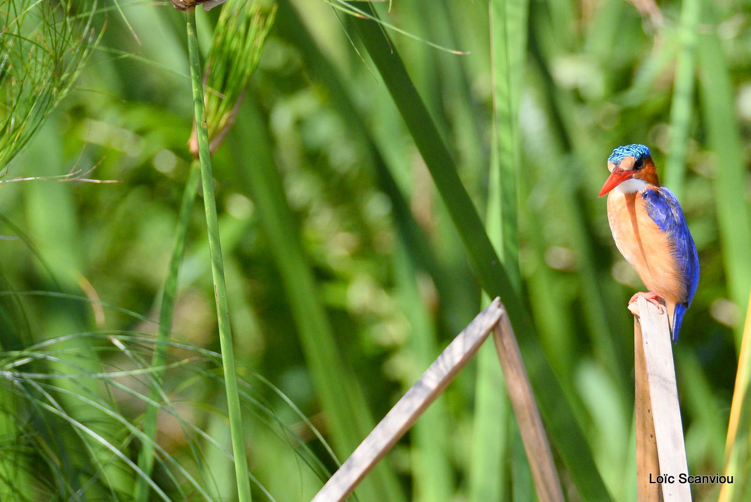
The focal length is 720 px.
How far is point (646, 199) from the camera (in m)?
0.353
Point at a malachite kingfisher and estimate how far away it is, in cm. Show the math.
Location: (651, 232)
Edge pixels: (619, 146), (677, 340)
Size in the image = √((677 - 619)² + (340 - 146)²) = 202 px
True size ≈ 10.2 cm
Distance = focal length · true size / size in the image = 720 · 10.2 / 202 = 36.4 cm
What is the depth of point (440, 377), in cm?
37.8
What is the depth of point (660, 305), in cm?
38.6
